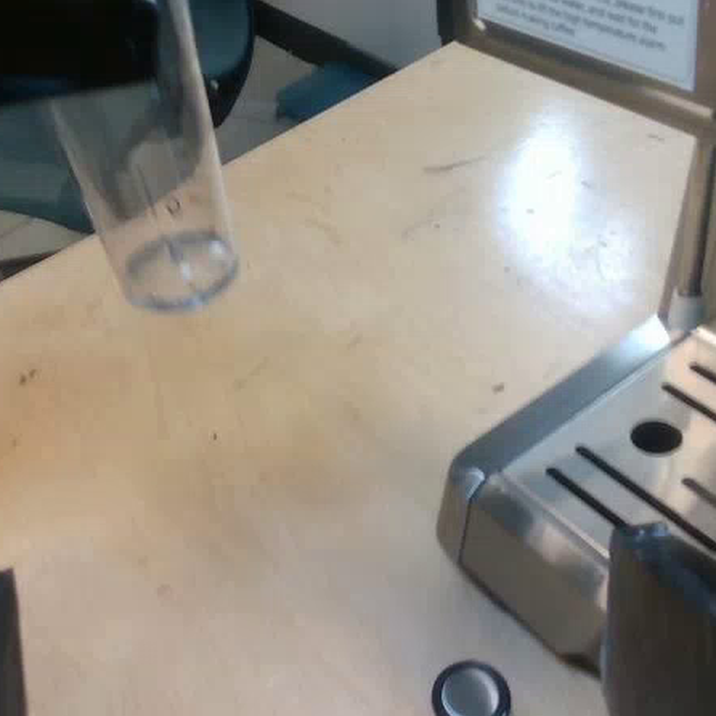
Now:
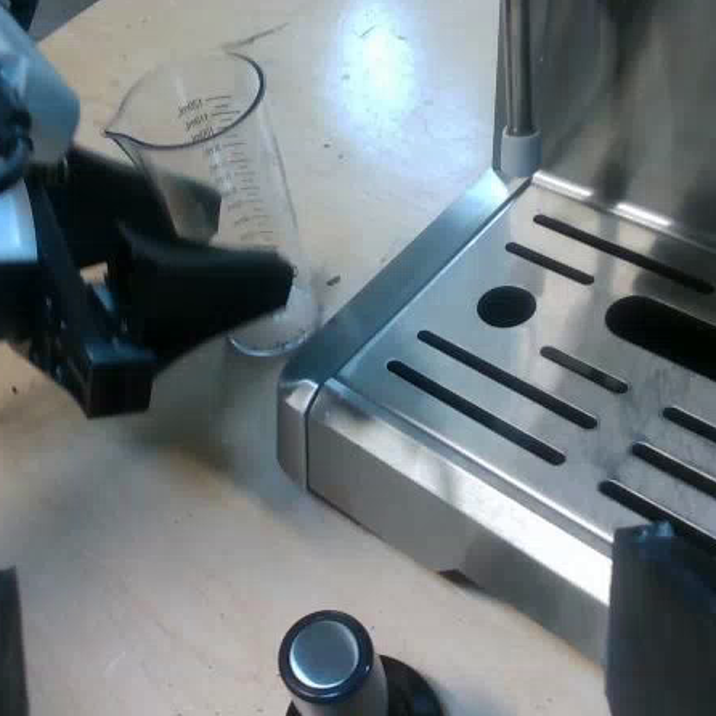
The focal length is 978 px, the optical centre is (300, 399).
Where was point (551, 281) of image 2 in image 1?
[697, 422]
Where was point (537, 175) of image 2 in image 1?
[697, 329]
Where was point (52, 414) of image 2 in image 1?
[242, 464]
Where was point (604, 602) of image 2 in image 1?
hidden
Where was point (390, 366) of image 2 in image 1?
[549, 471]
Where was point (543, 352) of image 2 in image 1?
[684, 482]
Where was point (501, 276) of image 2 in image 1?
[654, 410]
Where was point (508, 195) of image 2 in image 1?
[668, 341]
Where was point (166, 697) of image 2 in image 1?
out of view
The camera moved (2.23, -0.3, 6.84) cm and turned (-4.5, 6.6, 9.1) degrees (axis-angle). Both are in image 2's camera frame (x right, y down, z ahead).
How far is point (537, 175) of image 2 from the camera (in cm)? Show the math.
Match in image 1: (697, 329)
Lens distortion: small
Corrected for the turn = (697, 329) rotated by (4.5, -6.6, -9.1) degrees = (554, 204)
Disparity in y = 204 − 175 = 29 px
Pixels from centre = 204 − 399 = -195 px
Depth = (focal length × move down − pixels from centre × move ahead) / disparity = (978 × (-0.3) − (-195) × 6.84) / 29 = (-293.4 − (-1333.8)) / 29 = 1040.4 / 29 = 35.9 cm
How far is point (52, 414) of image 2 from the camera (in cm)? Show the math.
Match in image 1: (242, 464)
Lens distortion: small
Corrected for the turn = (242, 464) rotated by (4.5, -6.6, -9.1) degrees = (133, 405)
Disparity in x = 133 − 52 = 81 px
Pixels from centre = 133 − 300 = -167 px
Depth = (focal length × move right − pixels from centre × move ahead) / disparity = (978 × 2.23 − (-167) × 6.84) / 81 = (2180.94 − (-1142.28)) / 81 = 3323.22 / 81 = 41.0 cm
